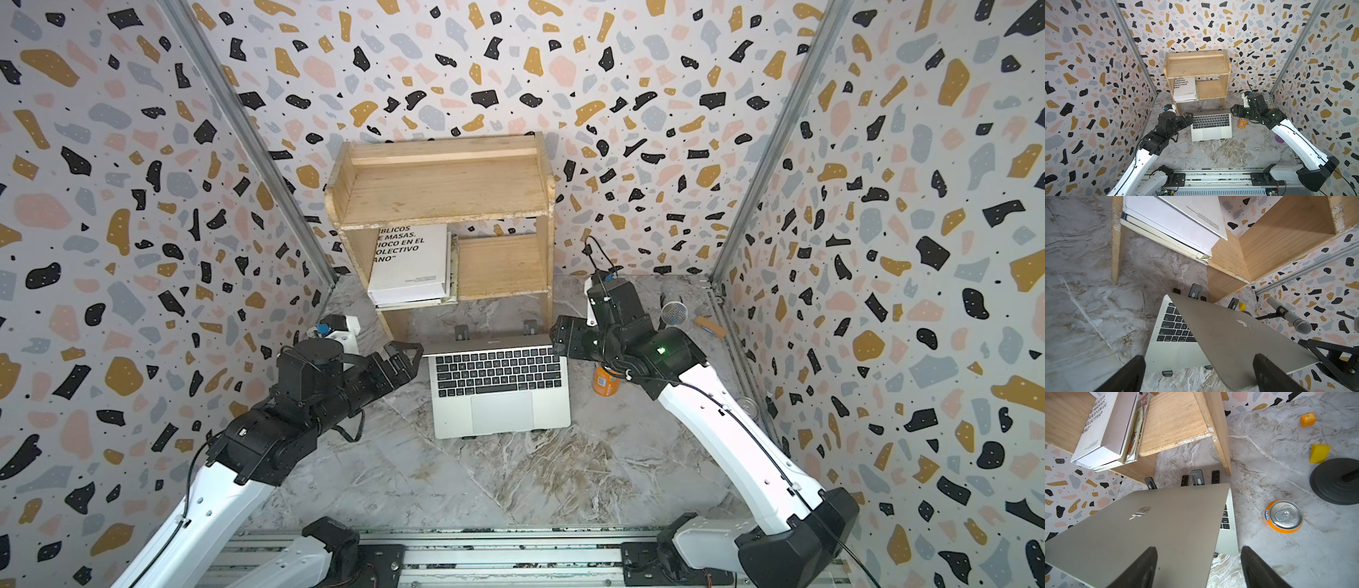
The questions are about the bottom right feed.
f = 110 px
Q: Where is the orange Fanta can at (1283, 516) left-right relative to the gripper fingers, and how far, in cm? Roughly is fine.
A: Roughly 16 cm to the right for the orange Fanta can at (1283, 516).
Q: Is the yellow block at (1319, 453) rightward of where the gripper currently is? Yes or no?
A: Yes.
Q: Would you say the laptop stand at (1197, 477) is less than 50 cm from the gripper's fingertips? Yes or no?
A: Yes.
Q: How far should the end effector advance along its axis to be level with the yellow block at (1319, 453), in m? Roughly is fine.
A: I'd say 0.25 m.
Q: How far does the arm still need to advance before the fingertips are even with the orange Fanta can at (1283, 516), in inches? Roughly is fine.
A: Roughly 4 in.
